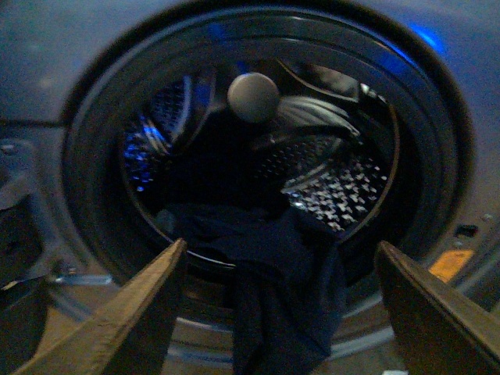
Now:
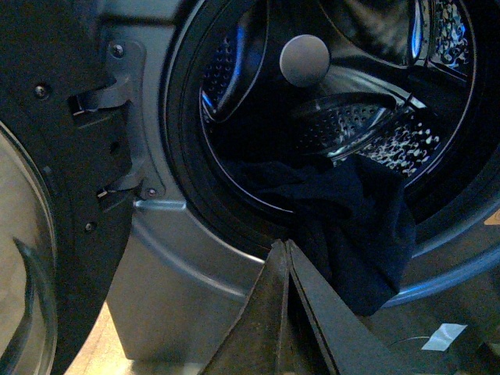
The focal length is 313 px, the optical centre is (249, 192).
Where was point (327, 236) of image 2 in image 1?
[262, 296]
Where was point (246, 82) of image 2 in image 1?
[196, 119]
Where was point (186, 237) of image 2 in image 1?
hidden
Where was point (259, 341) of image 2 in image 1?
out of view
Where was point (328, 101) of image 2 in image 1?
[282, 134]
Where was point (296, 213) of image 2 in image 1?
[236, 267]
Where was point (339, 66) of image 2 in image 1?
[291, 101]
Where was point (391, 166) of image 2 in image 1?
[345, 202]
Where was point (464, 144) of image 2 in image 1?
[391, 205]
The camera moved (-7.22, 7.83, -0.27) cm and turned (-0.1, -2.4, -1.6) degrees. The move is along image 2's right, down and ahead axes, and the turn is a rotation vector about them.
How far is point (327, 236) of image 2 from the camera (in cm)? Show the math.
Match in image 1: (262, 296)
Lens distortion: small
With the camera's turn undone = (262, 296) rotated by (0.1, 2.4, 1.6) degrees = (272, 296)
Shift in y = 296 - 236 = 60 px
Pixels from centre = 296 - 192 = 104 px
Depth = (focal length * move down - pixels from centre * move ahead) / shift = (313 * 7.83 - 104 * (-0.27)) / 60 = (2450.79 - (-28.08)) / 60 = 2478.87 / 60 = 41.3 cm
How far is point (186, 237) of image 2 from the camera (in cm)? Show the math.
Match in image 1: hidden, so can't triangulate
Depth ≈ 38.0 cm
